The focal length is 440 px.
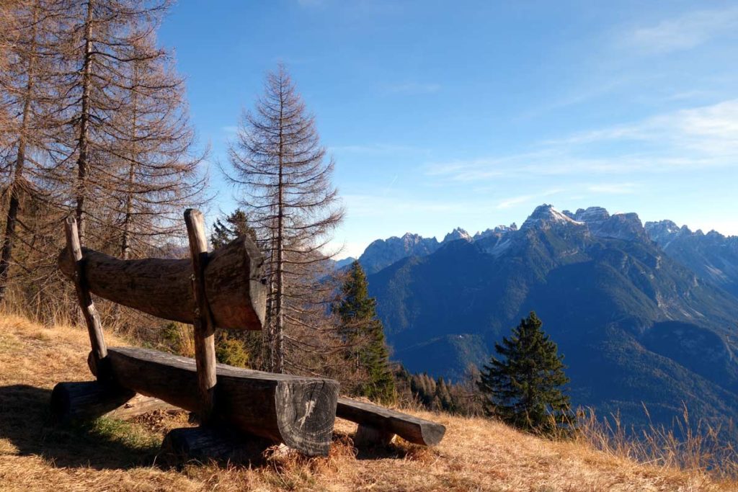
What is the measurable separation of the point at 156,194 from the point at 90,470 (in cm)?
1096

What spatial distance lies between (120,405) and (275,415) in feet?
8.54

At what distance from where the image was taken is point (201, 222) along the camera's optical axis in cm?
352

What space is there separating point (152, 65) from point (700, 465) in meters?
15.1

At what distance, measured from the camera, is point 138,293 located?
12.7 feet

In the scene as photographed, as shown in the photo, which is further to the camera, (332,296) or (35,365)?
(332,296)

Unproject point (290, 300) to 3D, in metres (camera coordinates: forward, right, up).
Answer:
(16.53, -2.92, -2.04)

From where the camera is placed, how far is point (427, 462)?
15.0 ft

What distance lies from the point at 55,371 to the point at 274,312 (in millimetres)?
9683

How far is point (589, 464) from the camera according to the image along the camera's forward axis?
5141mm

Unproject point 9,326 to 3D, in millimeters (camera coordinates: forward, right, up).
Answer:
(7723, -6257, -1406)

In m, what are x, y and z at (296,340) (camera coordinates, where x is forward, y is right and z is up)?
(16.27, -2.66, -3.46)

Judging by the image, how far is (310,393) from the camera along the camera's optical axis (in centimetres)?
362

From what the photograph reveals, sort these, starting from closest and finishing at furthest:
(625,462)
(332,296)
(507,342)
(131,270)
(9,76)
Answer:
(131,270) < (625,462) < (9,76) < (332,296) < (507,342)

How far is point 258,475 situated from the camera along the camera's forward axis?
3.46m

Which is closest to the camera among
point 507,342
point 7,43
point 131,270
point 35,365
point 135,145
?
point 131,270

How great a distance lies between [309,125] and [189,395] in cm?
1341

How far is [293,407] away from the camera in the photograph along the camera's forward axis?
3496mm

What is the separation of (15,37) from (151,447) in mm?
9456

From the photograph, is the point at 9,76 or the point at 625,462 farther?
the point at 9,76

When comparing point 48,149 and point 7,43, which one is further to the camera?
point 48,149

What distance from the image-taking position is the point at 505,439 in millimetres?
6609

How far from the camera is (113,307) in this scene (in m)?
12.8
